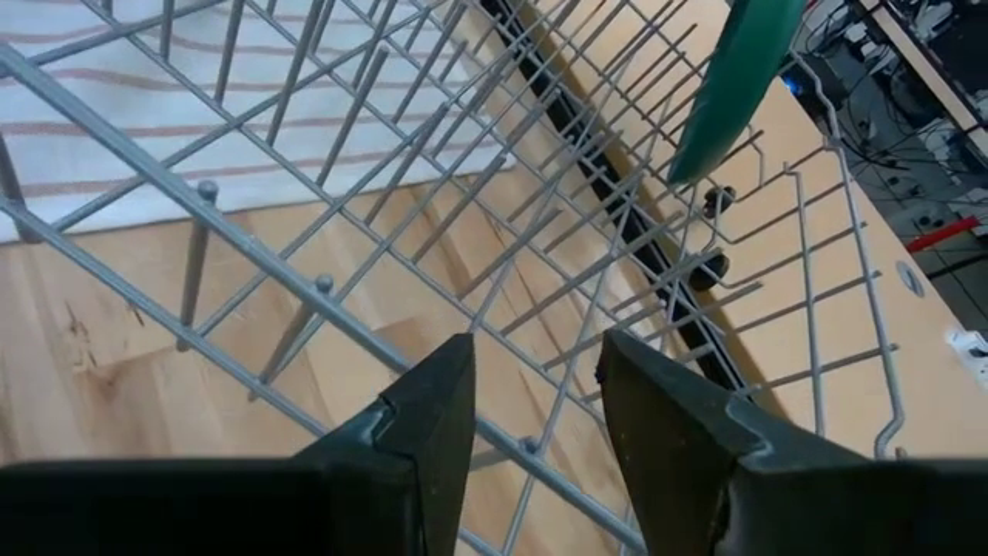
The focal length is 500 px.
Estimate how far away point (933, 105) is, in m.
2.352
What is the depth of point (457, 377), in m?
0.081
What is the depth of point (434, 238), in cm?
34.6
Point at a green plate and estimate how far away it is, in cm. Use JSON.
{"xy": [752, 23], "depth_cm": 31.8}
